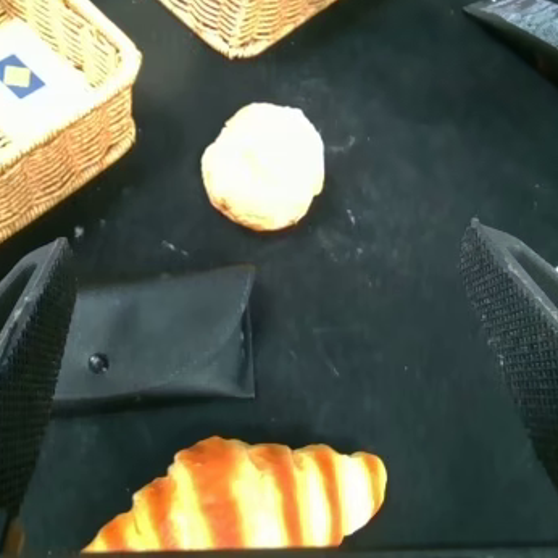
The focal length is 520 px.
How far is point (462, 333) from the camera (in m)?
0.328
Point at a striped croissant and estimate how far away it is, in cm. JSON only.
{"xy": [262, 495], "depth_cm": 22.9}
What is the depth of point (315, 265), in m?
0.332
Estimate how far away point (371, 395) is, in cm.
30.2
